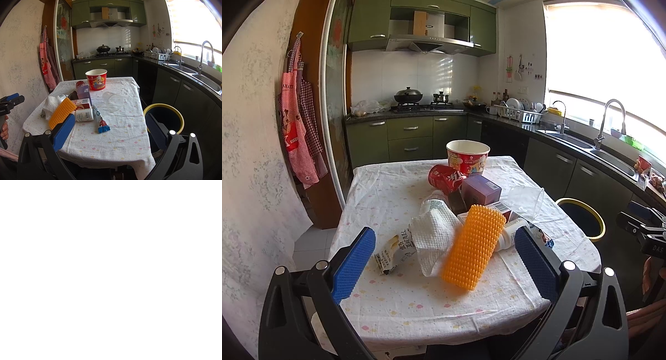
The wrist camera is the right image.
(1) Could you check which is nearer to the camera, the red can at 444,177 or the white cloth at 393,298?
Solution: the white cloth
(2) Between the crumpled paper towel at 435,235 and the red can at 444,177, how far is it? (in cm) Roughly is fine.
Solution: roughly 21 centimeters
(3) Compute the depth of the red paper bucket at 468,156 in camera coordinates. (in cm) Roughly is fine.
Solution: roughly 47 centimeters
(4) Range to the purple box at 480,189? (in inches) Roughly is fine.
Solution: roughly 14 inches
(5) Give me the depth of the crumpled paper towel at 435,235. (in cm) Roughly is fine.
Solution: roughly 25 centimeters
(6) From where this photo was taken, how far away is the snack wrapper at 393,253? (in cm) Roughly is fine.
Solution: roughly 25 centimeters
